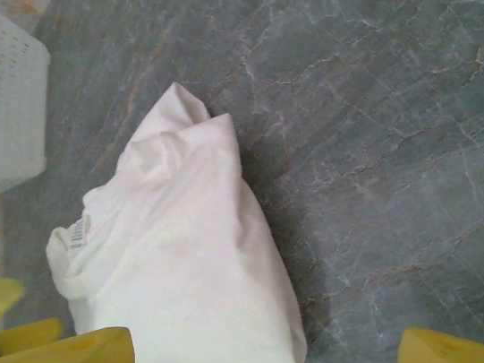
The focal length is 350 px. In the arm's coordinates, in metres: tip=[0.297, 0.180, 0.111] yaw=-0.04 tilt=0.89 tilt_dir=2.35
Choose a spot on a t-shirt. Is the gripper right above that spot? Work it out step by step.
T-shirt: pixel (181, 269)
Going straight down, the gripper lands at: (401, 303)
Error right in the picture ≈ -0.108 m
Error up in the picture ≈ 0.014 m
Picture right, in the arm's axes = (cos(yaw), sin(yaw)) = (cos(-0.04), sin(-0.04)) = (0.999, -0.040)
Picture up, in the arm's axes = (-sin(yaw), cos(yaw)) = (0.040, 0.999)
Move = error right · picture right + error up · picture up = -0.108 · (0.999, -0.040) + 0.014 · (0.040, 0.999) = (-0.107, 0.018) m
New position = tip + move = (0.297, 0.180) + (-0.107, 0.018) = (0.190, 0.198) m
Distance to move = √((-0.107)² + 0.018²) = 0.109 m
Lined up (within 0.02 m)? 0.109 ≥ 0.02, so no
